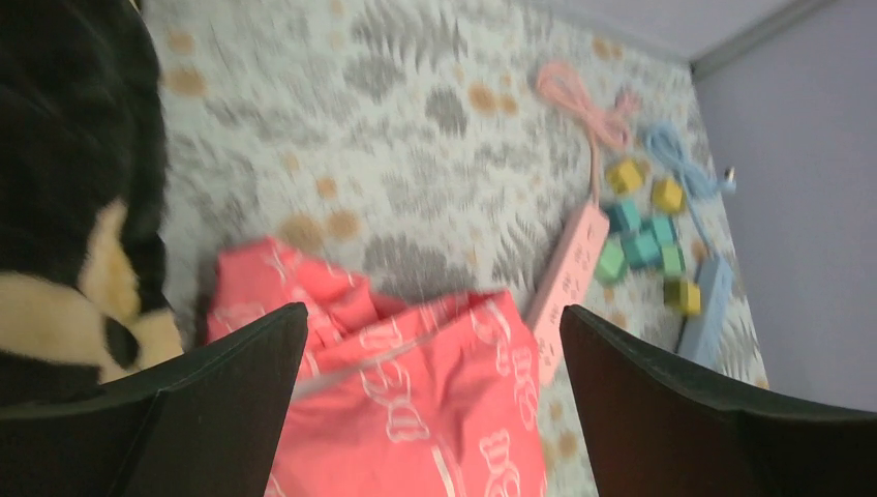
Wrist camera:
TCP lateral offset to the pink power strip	right 145 millimetres
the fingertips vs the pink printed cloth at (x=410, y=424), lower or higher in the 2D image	higher
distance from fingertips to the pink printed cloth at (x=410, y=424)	195 millimetres
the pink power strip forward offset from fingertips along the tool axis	219 millimetres
